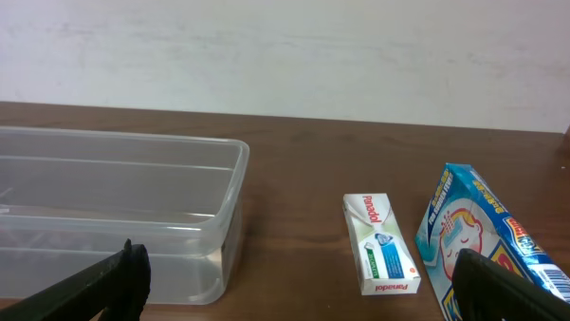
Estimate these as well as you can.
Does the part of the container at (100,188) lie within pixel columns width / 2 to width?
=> no
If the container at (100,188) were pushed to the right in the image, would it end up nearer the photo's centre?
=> yes
